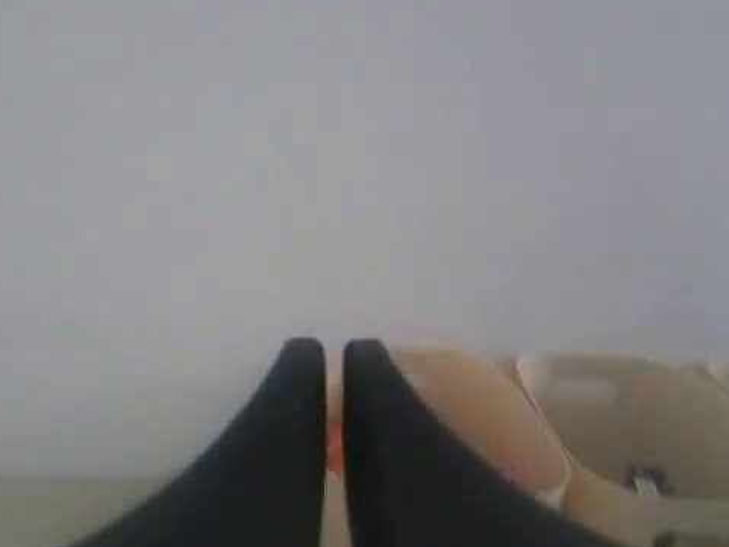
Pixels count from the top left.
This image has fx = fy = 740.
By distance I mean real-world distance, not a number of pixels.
d(the spot at <722, 103>, the spot at <235, 373>):
48.4 cm
farther object (the spot at <188, 38> | the spot at <78, 420>):
The spot at <78, 420>
range to the spot at <722, 103>:
65.1 cm
measured depth of the spot at <556, 255>:
67.7 cm
the spot at <235, 373> camera range:
67.1 cm
Euclidean distance the spot at <188, 38> to the spot at <556, 255>:
36.8 cm
the spot at <179, 173> camera depth:
60.2 cm
the spot at <705, 155> depth value:
66.5 cm
